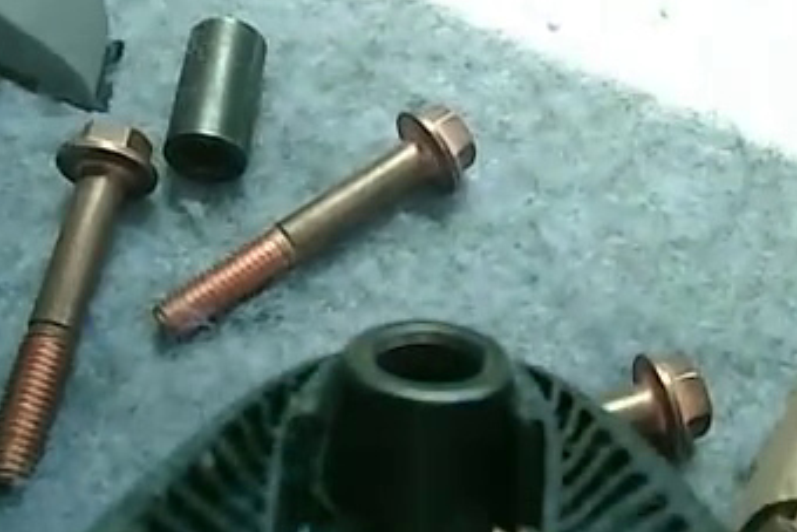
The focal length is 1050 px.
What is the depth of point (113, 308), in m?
0.212
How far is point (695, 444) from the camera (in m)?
0.205
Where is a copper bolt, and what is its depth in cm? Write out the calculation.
Pixel: (109, 160)
Edges: (31, 474), (117, 126)
Apparent size = sqrt((117 - 31)**2 + (474 - 126)**2) = 358 px
Real size ~ 7.0 cm
Distance = focal length * real size / apparent size = 1050 * 7.0 / 358 = 20.5 cm
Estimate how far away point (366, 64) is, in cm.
25.6
